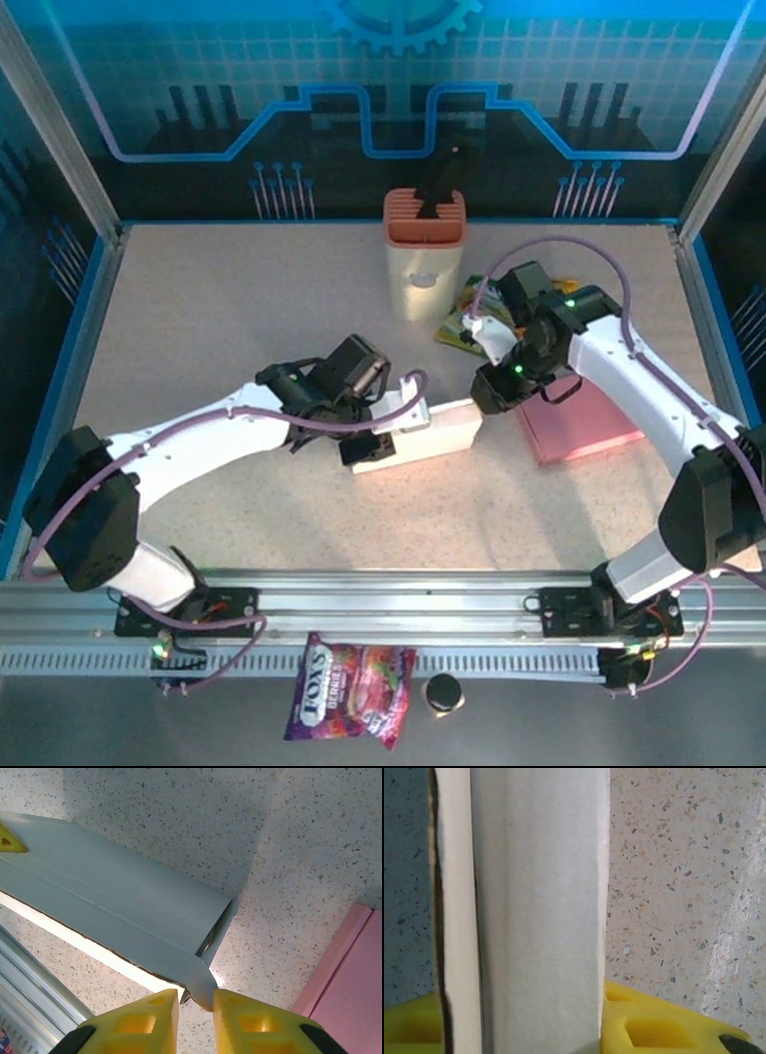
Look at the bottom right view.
Q: Based on the wrist camera image, which vertical direction must the end effector shift to point directly at the box seen at (x=536, y=830)? Return JSON. Answer: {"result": "up"}
How far back from the lens is the box seen at (x=536, y=830)? (Unit: meters) Return JSON. Answer: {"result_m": 0.062}
what's the side-to-side gap from the fingers to the box seen at (x=536, y=830)
(Unit: meters) Return JSON. Use signs: + is left. Answer: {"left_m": 0.001}
